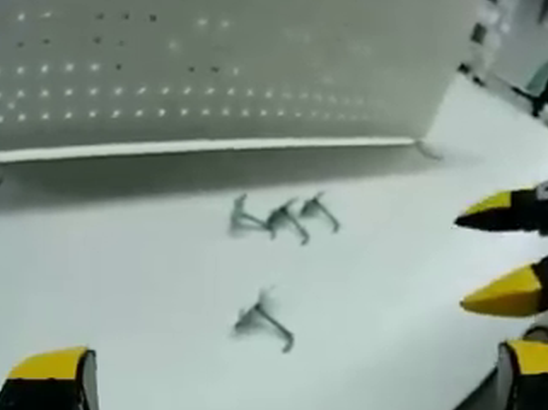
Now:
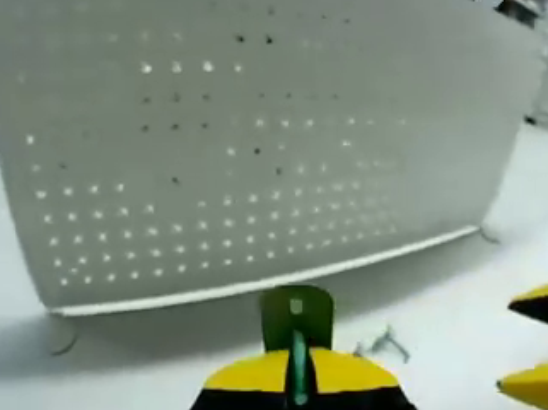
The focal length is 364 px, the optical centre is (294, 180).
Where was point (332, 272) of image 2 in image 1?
[269, 146]
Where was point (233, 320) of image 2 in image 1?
[162, 173]
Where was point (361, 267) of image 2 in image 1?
[296, 148]
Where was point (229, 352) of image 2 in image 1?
[155, 200]
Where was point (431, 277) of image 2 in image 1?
[365, 168]
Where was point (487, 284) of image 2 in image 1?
[421, 186]
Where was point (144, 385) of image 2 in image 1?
[63, 224]
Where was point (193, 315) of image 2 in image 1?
[123, 166]
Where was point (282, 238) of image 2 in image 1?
[221, 97]
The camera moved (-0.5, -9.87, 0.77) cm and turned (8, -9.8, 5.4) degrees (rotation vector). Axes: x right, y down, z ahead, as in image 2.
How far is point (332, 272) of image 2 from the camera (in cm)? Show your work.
Match in image 1: (269, 146)
Lens distortion: small
With the camera's turn undone = (269, 146) rotated by (-8, 9.8, -5.4) degrees = (331, 197)
Shift in y = 197 − 272 = -75 px
Pixels from centre = 197 − 180 = 17 px
Depth = (focal length × move down − pixels from centre × move ahead) / shift = (364 × (-9.87) − 17 × 0.77) / (-75) = (-3592.68 − 13.09) / (-75) = -3605.77 / (-75) = 48.1 cm
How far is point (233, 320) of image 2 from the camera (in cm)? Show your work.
Match in image 1: (162, 173)
Lens distortion: too large to triangulate
Depth ≈ 37.8 cm
